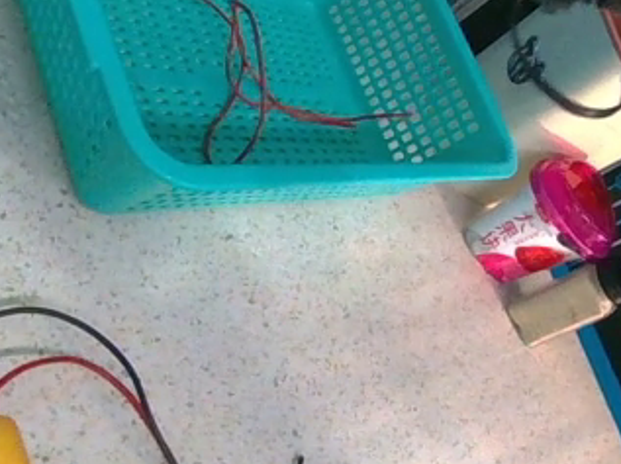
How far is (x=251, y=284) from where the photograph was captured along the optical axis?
0.492m

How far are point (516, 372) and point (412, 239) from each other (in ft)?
0.479

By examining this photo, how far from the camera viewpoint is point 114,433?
1.286ft

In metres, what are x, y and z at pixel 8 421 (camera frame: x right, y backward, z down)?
(-0.036, -0.096, 0.022)

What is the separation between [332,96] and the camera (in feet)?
2.070

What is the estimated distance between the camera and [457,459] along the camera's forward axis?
21.54 inches

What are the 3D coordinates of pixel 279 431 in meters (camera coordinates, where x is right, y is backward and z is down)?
(-0.017, -0.457, 0.116)

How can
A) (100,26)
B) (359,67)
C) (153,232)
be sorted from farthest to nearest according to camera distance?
(359,67) → (153,232) → (100,26)

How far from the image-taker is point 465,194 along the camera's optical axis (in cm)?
71.1

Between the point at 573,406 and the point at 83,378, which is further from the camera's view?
the point at 573,406

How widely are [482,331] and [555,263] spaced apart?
0.088 metres

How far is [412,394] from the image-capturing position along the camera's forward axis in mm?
546

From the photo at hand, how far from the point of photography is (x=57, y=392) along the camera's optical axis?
0.383 m

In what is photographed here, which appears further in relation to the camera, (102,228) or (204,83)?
(204,83)

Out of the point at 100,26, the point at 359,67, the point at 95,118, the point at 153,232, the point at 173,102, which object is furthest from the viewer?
the point at 359,67

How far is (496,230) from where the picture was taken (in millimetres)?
652

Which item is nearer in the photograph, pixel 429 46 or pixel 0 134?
pixel 0 134

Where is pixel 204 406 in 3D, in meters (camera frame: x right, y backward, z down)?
(-0.056, -0.432, 0.095)

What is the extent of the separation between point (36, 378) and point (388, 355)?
25.0 cm

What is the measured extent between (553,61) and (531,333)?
238 mm

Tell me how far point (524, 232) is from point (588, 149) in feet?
0.332

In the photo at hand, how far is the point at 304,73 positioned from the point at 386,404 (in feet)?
0.890

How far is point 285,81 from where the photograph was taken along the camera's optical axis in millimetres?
600
